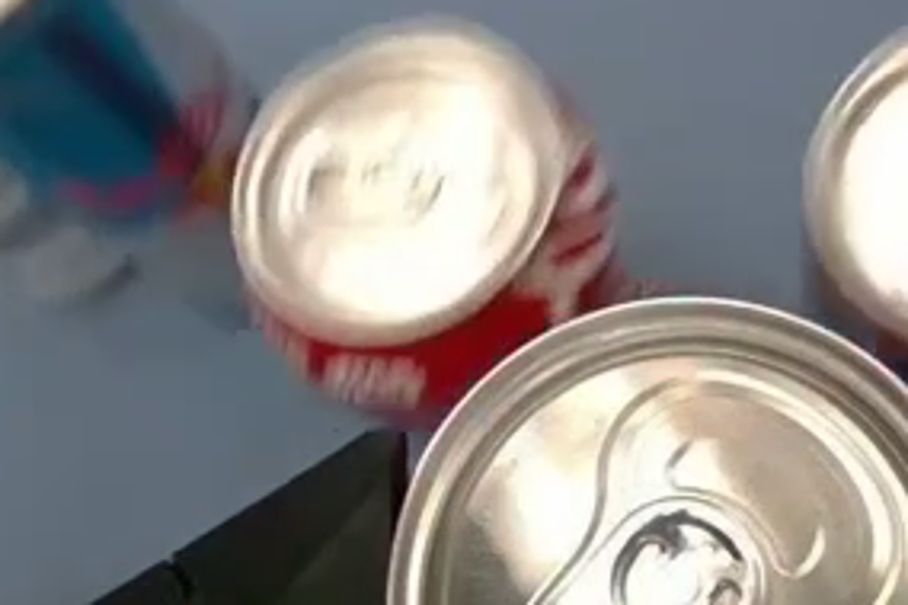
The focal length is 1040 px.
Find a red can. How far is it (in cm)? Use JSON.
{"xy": [420, 184], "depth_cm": 16.2}
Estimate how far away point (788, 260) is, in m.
0.28
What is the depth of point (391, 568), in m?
0.09
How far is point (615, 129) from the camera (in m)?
0.31
